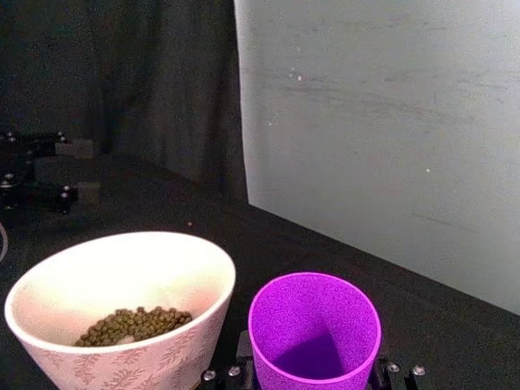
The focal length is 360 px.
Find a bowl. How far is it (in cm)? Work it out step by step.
Pixel: (51, 287)
Endpoints: (53, 382), (210, 242)
Apparent span = √((210 - 53)² + (382 - 242)²) = 210 px
Actual span ≈ 13.1 cm
Depth = focal length · actual span / apparent span = 360 · 13.1 / 210 = 22.5 cm
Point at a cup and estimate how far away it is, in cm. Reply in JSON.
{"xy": [313, 342], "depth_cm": 16.5}
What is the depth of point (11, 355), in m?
0.278
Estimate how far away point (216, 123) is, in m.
0.886
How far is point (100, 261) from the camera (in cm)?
27.3
